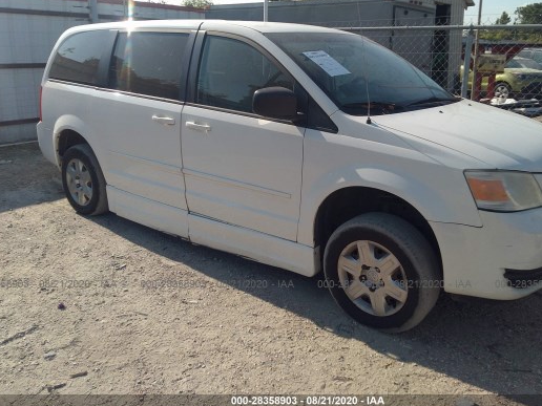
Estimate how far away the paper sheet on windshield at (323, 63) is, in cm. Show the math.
Endpoints: (302, 52), (350, 72)
Real span ≈ 36.0 cm
Span in pixels = √((350 − 302)² + (72 − 52)²) = 52 px
Focal length ≈ 490 px
Distance from the camera = focal length × real span ÷ span in pixels = 490 × 36.0 ÷ 52 = 339.2 cm
